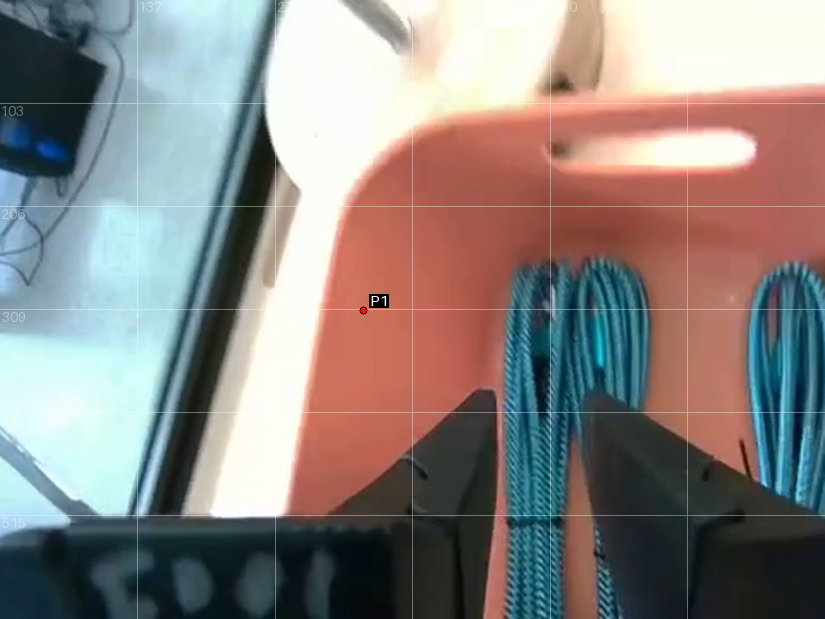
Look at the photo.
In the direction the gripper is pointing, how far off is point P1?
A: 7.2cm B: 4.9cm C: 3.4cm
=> B
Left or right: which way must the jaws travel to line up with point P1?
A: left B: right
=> A
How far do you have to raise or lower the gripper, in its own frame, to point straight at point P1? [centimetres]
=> Up by 0.4cm
